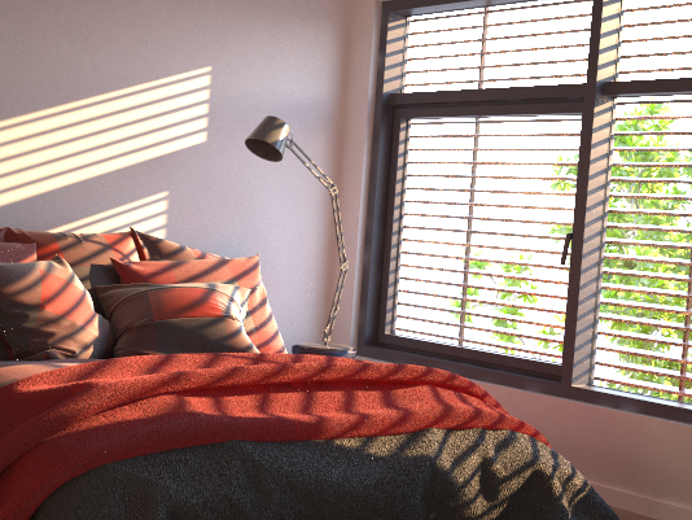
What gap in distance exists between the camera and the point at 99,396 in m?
3.36

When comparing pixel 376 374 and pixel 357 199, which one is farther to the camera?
pixel 357 199

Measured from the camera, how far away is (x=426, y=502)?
3.78 metres

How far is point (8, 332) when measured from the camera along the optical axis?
442 centimetres

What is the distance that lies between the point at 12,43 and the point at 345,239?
6.72 ft

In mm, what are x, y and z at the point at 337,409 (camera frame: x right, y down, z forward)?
(-27, 498, 3839)

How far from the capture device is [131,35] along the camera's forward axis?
5.58 meters

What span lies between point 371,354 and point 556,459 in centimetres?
217

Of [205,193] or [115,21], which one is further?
[205,193]

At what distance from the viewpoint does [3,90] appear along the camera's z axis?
521 cm

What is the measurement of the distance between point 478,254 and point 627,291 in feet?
3.15

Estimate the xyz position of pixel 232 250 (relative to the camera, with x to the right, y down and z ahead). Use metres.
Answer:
(-0.58, -0.05, 6.02)

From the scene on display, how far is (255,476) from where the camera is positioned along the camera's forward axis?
3.36 metres

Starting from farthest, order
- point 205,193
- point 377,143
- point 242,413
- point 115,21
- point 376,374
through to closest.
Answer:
point 377,143
point 205,193
point 115,21
point 376,374
point 242,413

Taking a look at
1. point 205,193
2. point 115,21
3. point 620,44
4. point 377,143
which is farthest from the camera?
point 377,143

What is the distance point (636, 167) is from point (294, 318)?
84.0 inches

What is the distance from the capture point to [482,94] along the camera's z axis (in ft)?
18.9

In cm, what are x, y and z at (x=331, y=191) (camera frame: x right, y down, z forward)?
(-7, -35, 586)

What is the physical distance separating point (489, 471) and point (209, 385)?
1051 millimetres

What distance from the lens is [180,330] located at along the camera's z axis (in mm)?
4652

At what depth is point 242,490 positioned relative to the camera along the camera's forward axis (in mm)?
3301

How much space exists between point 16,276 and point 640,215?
2.64 m

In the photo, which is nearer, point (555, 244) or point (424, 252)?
point (555, 244)
